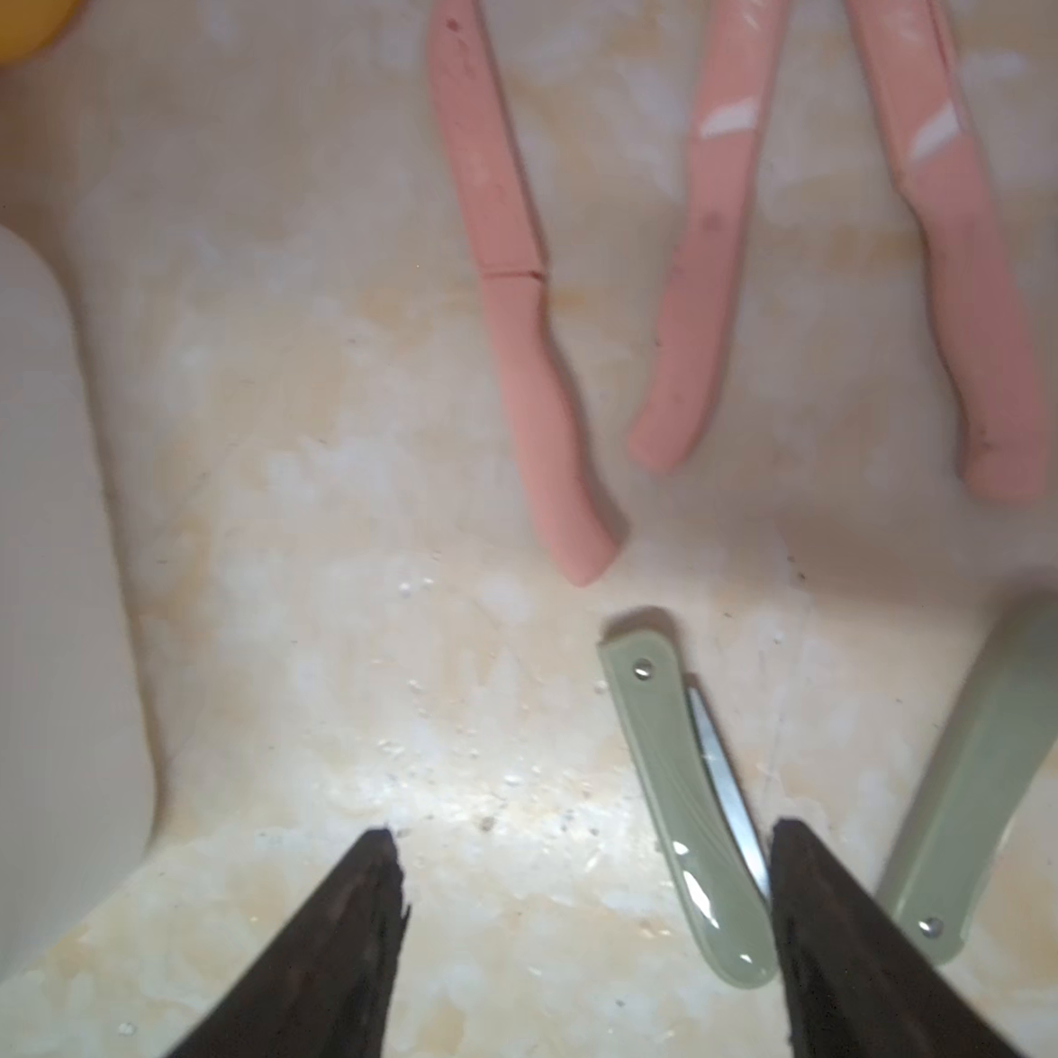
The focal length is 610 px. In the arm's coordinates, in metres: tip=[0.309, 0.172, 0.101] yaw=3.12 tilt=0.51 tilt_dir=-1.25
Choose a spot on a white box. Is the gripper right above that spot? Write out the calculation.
White box: at (15, 561)
Where the gripper would land: (628, 724)
Gap right in the picture ≈ -0.168 m
Gap up in the picture ≈ 0.043 m
Picture right, in the arm's axes = (cos(yaw), sin(yaw)) = (cos(3.12), sin(3.12)) = (-1.000, 0.022)
Picture up, in the arm's axes = (-sin(yaw), cos(yaw)) = (-0.022, -1.000)
Move = gap right × picture right + gap up × picture up = -0.168 × (-1.000, 0.022) + 0.043 × (-0.022, -1.000) = (0.167, -0.047) m
Goal = tip + move = (0.309, 0.172) + (0.167, -0.047) = (0.476, 0.125) m
Distance to move = √(0.167² + (-0.047)²) = 0.173 m
Lined up (within 0.02 m)? 0.173 ≥ 0.02, so no
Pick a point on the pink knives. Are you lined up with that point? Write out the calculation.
Pink knives: at (529, 326)
Where the gripper would land: (628, 724)
Gap right in the picture ≈ -0.030 m
Gap up in the picture ≈ 0.110 m
Picture right, in the arm's axes = (cos(yaw), sin(yaw)) = (cos(3.12), sin(3.12)) = (-1.000, 0.022)
Picture up, in the arm's axes = (-sin(yaw), cos(yaw)) = (-0.022, -1.000)
Move = gap right × picture right + gap up × picture up = -0.030 × (-1.000, 0.022) + 0.110 × (-0.022, -1.000) = (0.028, -0.111) m
Goal = tip + move = (0.309, 0.172) + (0.028, -0.111) = (0.337, 0.061) m
Distance to move = √(0.028² + (-0.111)²) = 0.114 m
Lined up (within 0.02 m)? 0.114 ≥ 0.02, so no
